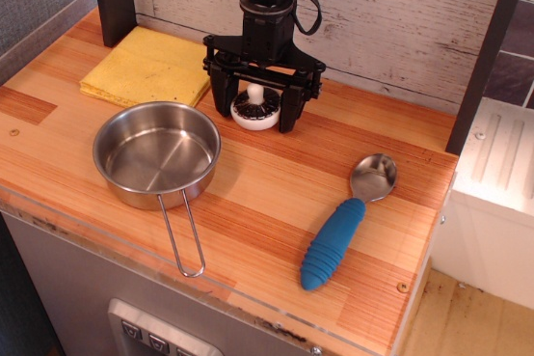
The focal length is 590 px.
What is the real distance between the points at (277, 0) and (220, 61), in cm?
8.0
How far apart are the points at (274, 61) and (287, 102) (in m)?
0.036
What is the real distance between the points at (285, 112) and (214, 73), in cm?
6.7
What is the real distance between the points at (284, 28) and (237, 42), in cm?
4.3
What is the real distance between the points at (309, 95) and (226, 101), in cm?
7.6
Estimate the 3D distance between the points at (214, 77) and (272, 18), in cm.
7.8
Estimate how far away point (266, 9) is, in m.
0.426
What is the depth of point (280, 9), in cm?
42.7
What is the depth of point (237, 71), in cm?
48.4
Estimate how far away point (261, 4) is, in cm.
42.9
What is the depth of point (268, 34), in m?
0.442
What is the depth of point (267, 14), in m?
0.424
